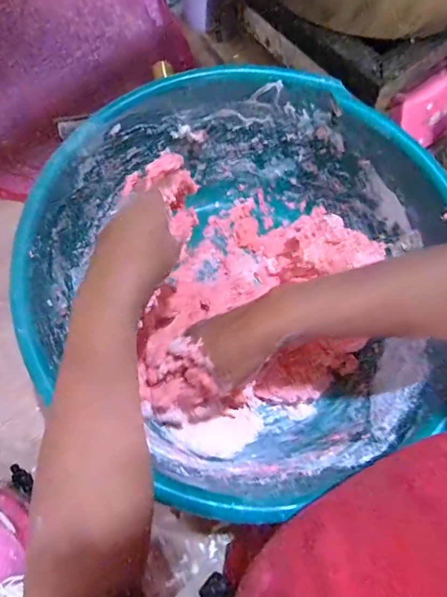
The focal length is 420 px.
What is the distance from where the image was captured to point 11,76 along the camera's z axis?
1.956 ft

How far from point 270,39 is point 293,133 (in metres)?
0.252

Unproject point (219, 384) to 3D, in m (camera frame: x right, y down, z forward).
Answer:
(-0.005, 0.079, 0.401)

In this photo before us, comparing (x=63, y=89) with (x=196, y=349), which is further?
(x=63, y=89)

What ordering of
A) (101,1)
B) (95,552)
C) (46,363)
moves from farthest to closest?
(101,1) > (46,363) > (95,552)

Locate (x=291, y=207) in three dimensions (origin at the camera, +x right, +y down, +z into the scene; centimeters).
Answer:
(9.3, -12.9, 60.2)

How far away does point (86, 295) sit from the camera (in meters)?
0.335

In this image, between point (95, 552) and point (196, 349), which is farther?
point (196, 349)

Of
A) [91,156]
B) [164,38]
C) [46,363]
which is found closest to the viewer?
[46,363]

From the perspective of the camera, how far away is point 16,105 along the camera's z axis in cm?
61.2

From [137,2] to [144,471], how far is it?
709mm

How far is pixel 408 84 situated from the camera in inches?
21.20

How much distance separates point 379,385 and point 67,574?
35.0cm

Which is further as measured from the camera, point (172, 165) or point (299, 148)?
point (299, 148)

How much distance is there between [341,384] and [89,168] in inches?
15.00

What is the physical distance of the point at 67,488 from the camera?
283 millimetres

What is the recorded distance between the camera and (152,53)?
708mm

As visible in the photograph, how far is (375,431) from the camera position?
1.364 ft

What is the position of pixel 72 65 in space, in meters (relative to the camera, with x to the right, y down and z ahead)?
(-0.245, -0.377, 0.651)

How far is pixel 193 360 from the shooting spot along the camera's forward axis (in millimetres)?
408

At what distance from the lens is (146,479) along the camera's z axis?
319mm

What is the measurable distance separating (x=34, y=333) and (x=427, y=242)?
40.5cm

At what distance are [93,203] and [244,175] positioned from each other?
0.701 feet
